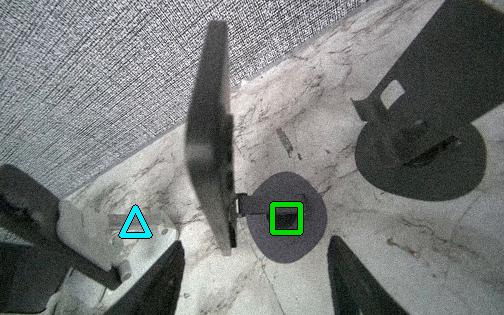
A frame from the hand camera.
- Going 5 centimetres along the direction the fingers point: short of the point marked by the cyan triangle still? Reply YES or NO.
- YES
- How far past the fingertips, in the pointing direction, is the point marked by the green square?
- approximately 7 centimetres
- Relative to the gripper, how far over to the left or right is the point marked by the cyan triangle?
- 13 centimetres left
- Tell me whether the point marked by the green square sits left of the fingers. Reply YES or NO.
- NO
